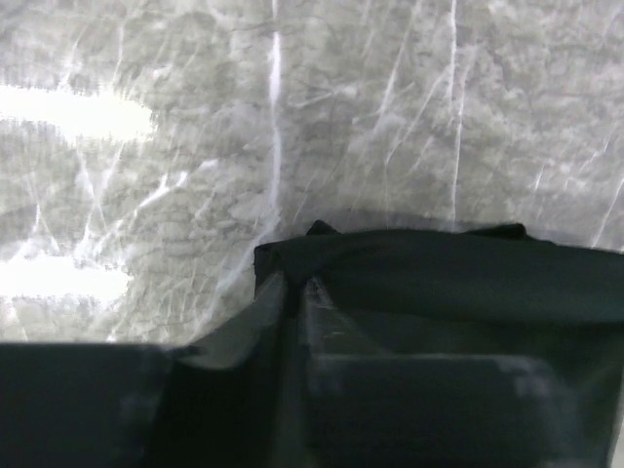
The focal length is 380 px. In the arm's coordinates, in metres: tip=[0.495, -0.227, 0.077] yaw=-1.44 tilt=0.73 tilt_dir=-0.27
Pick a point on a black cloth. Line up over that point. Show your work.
Black cloth: pixel (497, 290)
Going straight down, the gripper lands at: (265, 249)
Error right in the image ≈ 0.110 m
Error up in the image ≈ -0.018 m
Image right, in the arm's axes = (cos(yaw), sin(yaw)) = (cos(-1.44), sin(-1.44)) = (0.130, -0.991)
Image up, in the arm's axes = (-sin(yaw), cos(yaw)) = (0.991, 0.130)
Move = error right * image right + error up * image up = 0.110 * (0.130, -0.991) + (-0.018) * (0.991, 0.130) = (-0.004, -0.111) m
Goal = tip + move = (0.495, -0.227) + (-0.004, -0.111) = (0.491, -0.338) m
Length of the move = sqrt((-0.004)^2 + (-0.111)^2) = 0.111 m
Lined up already (within 0.02 m)? 0.111 >= 0.02, so no
